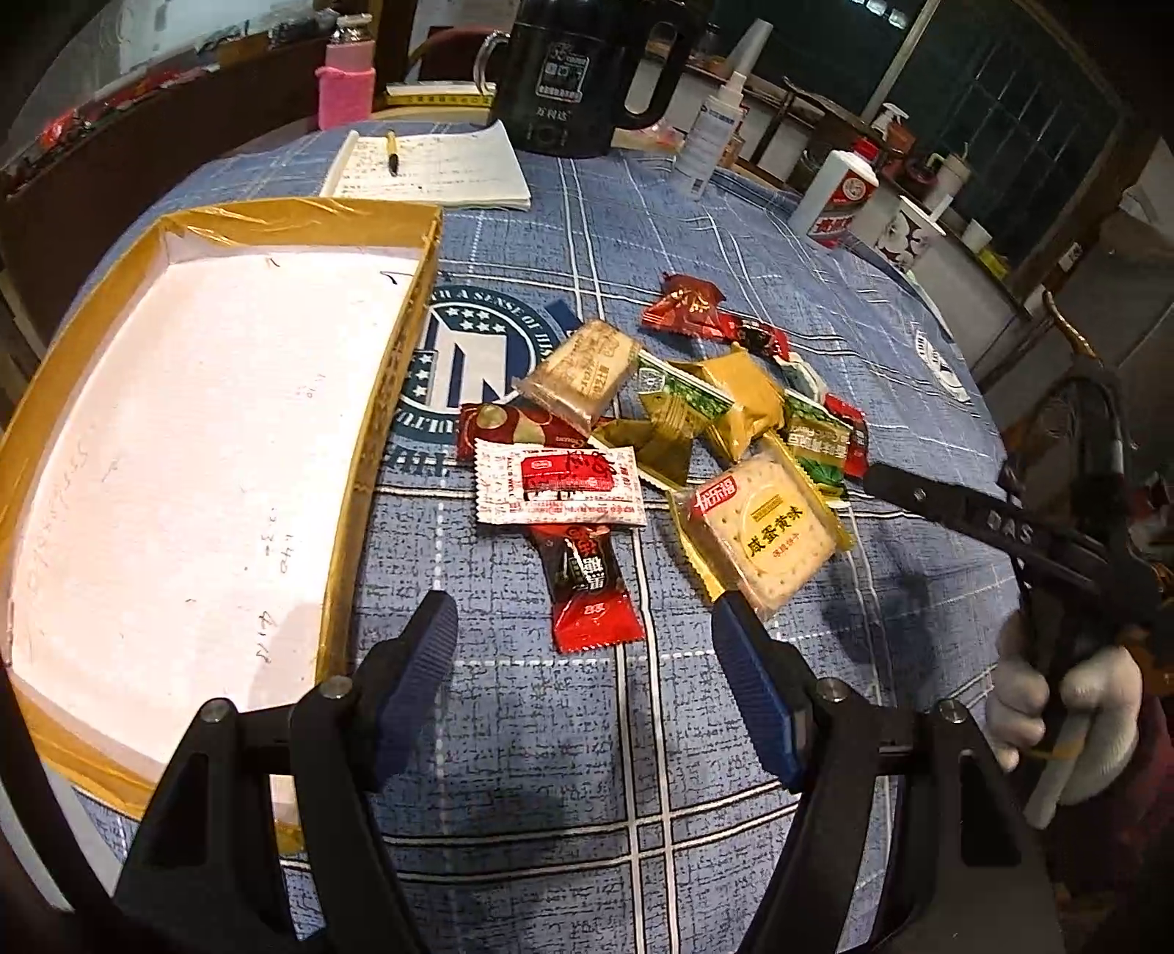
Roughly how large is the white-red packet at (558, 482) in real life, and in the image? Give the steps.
Actual span ≈ 7.0 cm
Endpoints: (476, 482), (640, 483)
Apparent span = √((640 - 476)² + (483 - 482)²) = 164 px
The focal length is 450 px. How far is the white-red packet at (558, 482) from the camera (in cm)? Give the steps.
Depth = focal length · actual span / apparent span = 450 · 7.0 / 164 = 19.2 cm
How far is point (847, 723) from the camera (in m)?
0.063
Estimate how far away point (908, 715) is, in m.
0.062
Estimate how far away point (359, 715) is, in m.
0.065
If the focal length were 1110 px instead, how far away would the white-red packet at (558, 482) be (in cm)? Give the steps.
Depth = focal length · actual span / apparent span = 1110 · 7.0 / 164 = 47.4 cm
